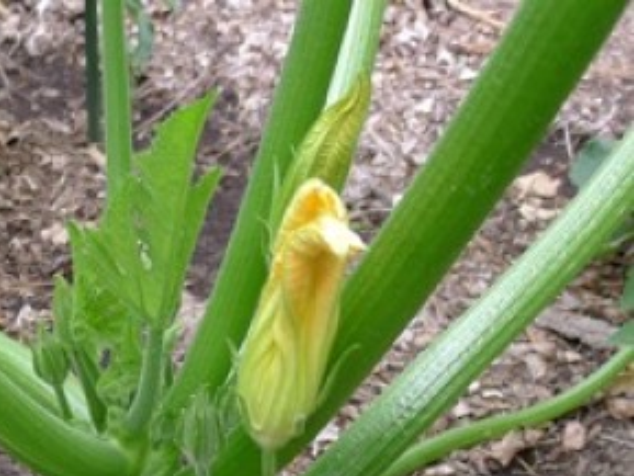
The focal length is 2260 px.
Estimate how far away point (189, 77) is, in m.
1.245
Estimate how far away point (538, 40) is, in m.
0.630
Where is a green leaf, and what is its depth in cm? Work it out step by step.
Location: (152, 222)
Endpoints: (121, 301), (205, 97)
Apparent size = √((205 - 121)² + (301 - 97)²) = 221 px
Physical size ≈ 6.9 cm
Depth = focal length · physical size / apparent size = 2260 · 6.9 / 221 = 70.6 cm
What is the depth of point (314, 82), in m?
0.766
